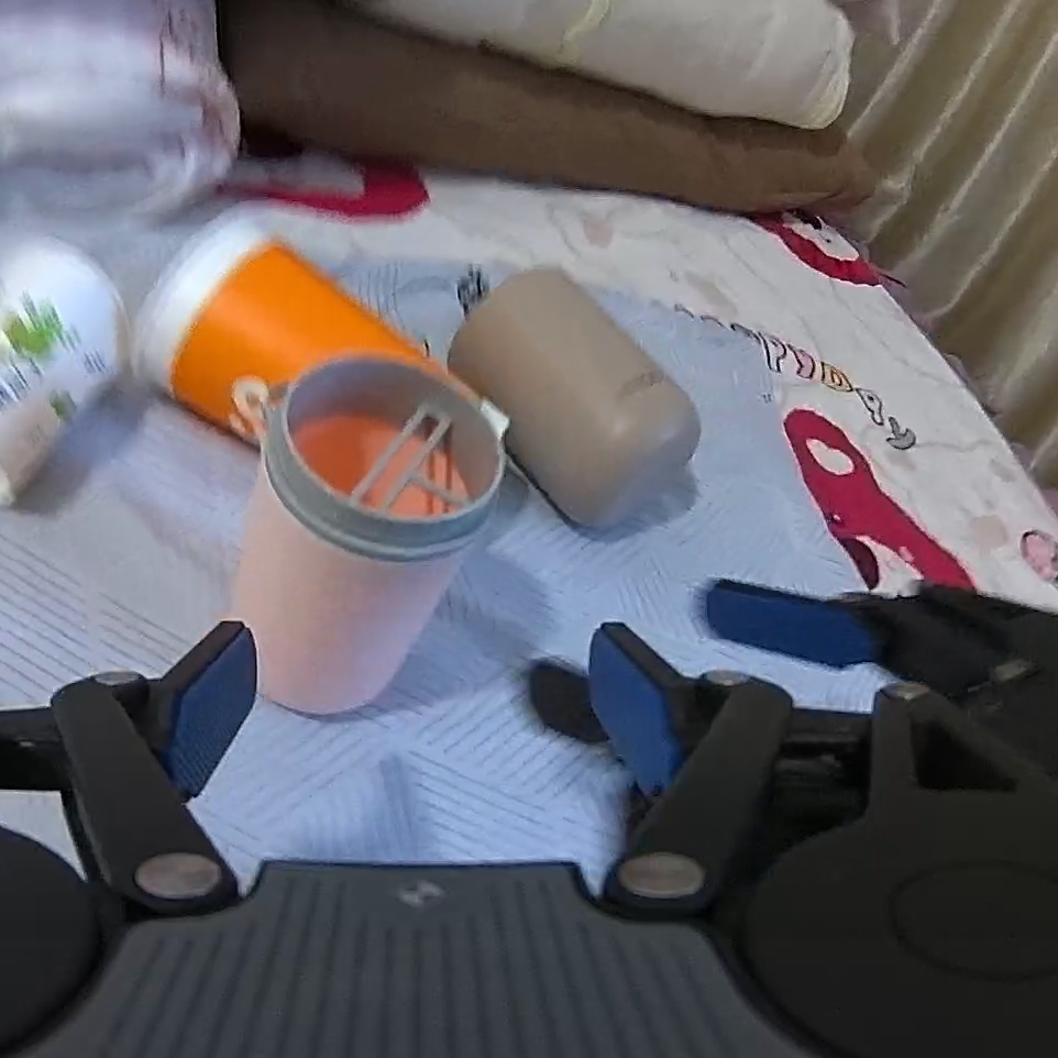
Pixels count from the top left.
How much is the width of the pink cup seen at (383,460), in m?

Approximately 0.057 m.

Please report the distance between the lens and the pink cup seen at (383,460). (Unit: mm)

Looks like 212 mm.

